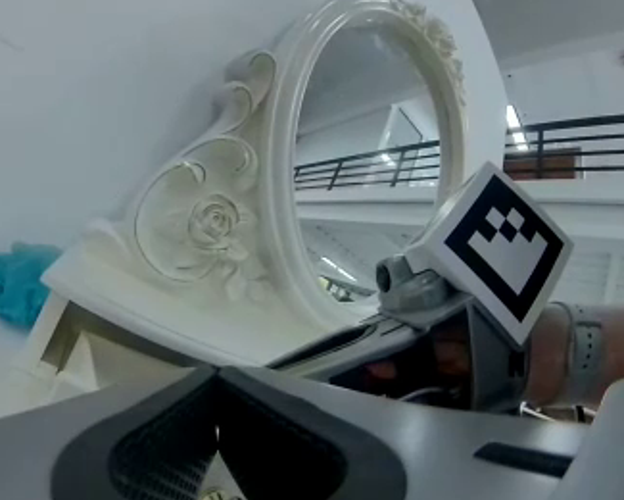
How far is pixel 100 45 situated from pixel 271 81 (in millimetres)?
207

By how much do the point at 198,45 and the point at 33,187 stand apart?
0.26m

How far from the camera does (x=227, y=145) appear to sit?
0.994ft

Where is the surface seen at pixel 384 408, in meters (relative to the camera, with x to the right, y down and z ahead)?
(0.022, 0.044, 0.080)

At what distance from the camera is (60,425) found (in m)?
0.05

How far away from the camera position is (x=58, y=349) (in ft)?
0.48

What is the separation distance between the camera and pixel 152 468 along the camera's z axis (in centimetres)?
6.1

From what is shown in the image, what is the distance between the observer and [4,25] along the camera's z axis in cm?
13.6

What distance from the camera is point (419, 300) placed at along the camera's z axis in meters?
0.16

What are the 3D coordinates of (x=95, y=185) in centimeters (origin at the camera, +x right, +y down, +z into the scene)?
(-22.0, -6.7, 23.8)

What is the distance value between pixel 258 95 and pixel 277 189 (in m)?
0.12

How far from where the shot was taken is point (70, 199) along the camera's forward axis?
0.22 metres

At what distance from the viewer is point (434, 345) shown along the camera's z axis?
0.14 meters

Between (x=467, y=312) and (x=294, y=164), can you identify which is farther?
(x=294, y=164)

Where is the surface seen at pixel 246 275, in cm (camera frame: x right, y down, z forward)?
(-7.8, 3.2, 34.8)

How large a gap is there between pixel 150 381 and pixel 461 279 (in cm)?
13.5

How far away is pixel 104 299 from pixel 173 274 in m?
0.14

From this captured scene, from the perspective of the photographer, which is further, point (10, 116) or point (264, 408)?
point (10, 116)

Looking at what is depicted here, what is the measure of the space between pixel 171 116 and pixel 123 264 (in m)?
0.18

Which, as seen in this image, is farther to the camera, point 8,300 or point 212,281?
point 212,281

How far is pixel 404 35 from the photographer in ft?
1.69

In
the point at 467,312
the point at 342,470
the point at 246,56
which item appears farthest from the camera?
the point at 246,56

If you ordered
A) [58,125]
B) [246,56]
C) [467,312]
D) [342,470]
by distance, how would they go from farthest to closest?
[246,56] > [58,125] > [467,312] > [342,470]
